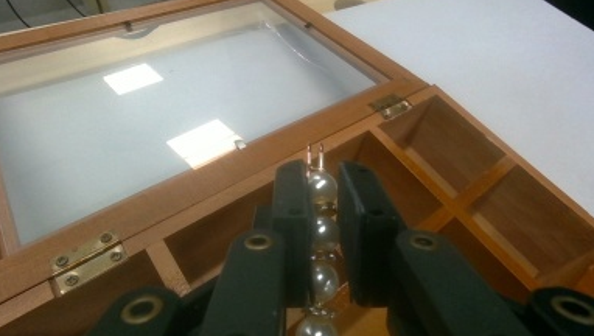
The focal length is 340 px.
The distance between the lens and the pearl hairpin located at (319, 238) is 92 mm.
The Euclidean distance from the pearl hairpin located at (319, 238) to the point at (76, 210) measures 158 mm.
The photo places the point at (447, 47) at a depth of 341 mm.
For the point at (76, 210) versus the point at (162, 117), the deeper object is the point at (162, 117).
Looking through the camera, the point at (192, 2) is about 274 mm away.
